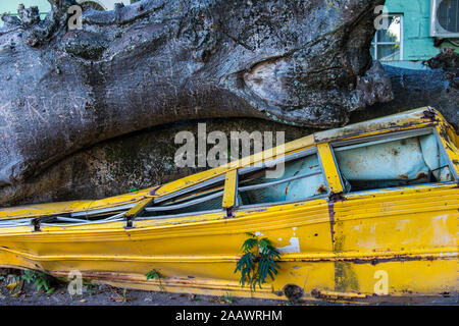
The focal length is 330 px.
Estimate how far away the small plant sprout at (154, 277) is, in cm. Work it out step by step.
Endpoints: (146, 273), (164, 289)
Physical size ≈ 20.5 cm
Size in pixels = √((164 - 146)² + (289 - 273)²) = 24 px
Depth = focal length × physical size / size in pixels = 330 × 20.5 / 24 = 281.9 cm
